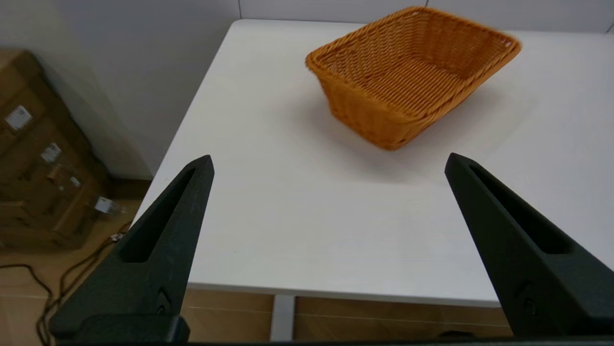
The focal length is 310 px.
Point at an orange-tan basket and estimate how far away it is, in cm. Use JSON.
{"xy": [406, 66], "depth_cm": 56.2}
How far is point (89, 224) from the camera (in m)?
1.094
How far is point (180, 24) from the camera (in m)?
0.683
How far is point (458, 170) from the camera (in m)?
0.115
